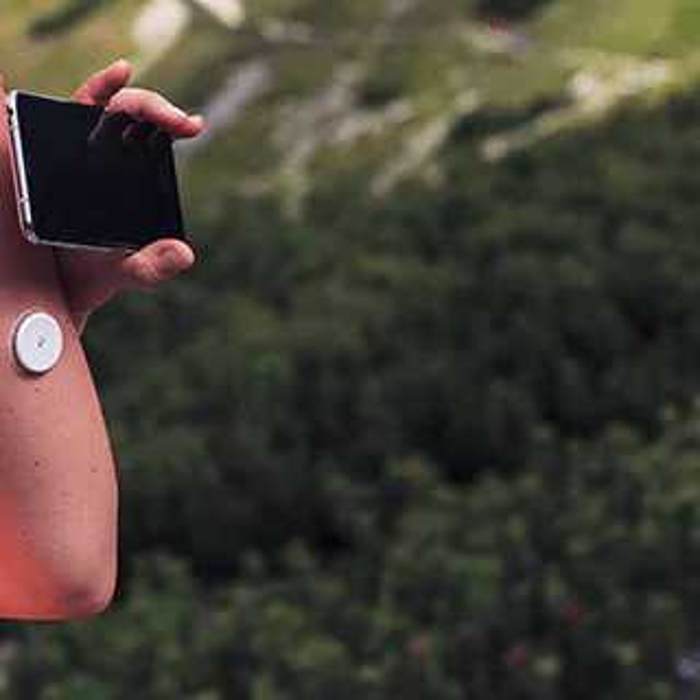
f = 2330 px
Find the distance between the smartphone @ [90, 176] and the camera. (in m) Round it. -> Approx. 1.2 m
